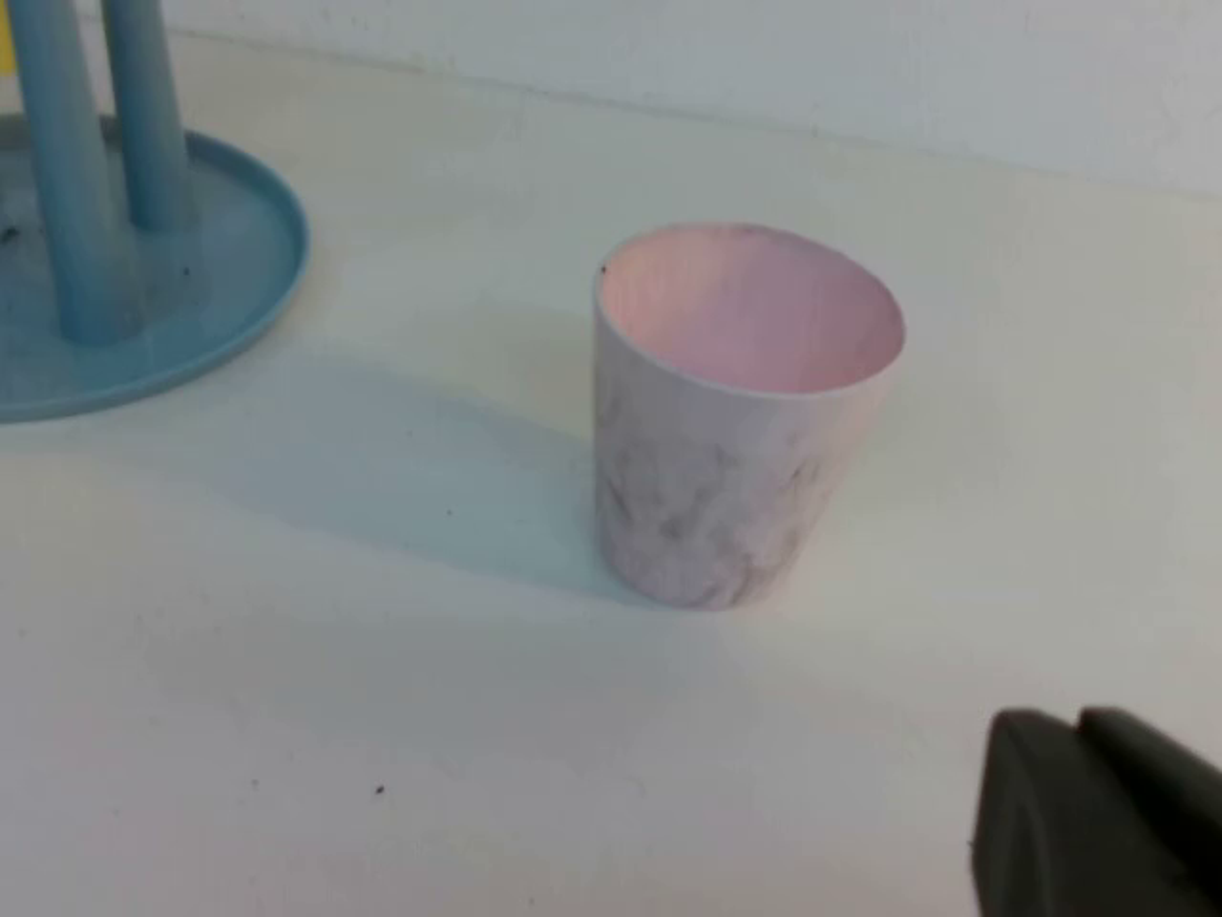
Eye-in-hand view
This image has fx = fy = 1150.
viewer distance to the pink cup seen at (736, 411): 25.3 centimetres
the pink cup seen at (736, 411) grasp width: 6.6 centimetres
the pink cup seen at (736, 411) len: 10.0 centimetres
